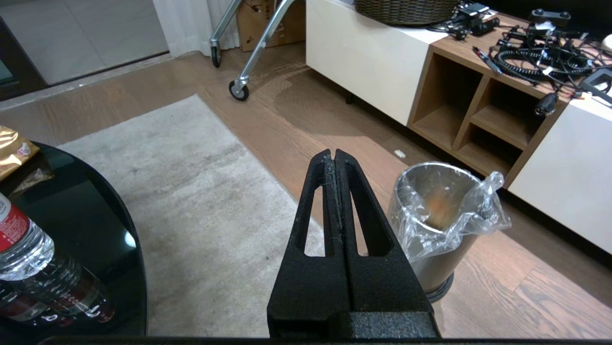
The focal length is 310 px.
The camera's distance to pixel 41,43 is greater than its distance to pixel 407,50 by 115.9 cm.
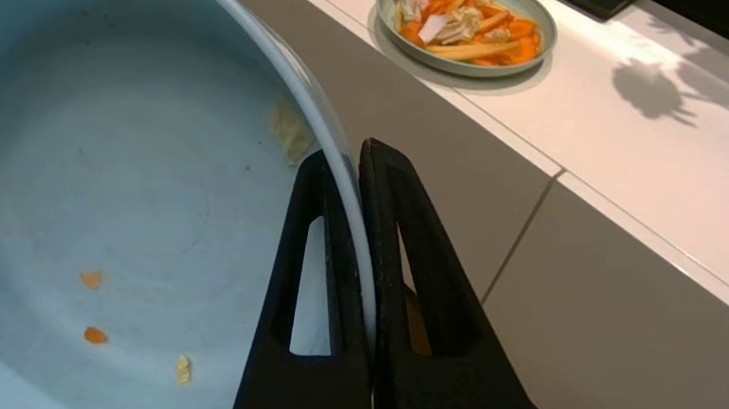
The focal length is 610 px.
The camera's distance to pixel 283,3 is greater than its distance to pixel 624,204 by 17.7 cm.
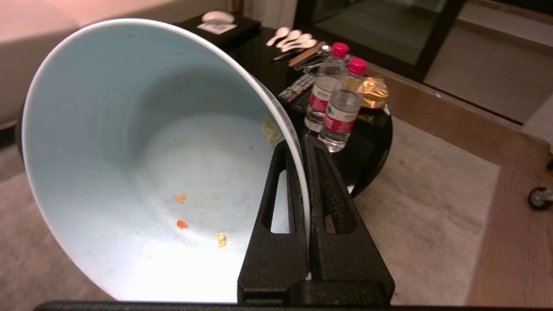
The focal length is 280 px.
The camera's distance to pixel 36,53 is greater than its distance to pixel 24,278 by 20.4 cm.
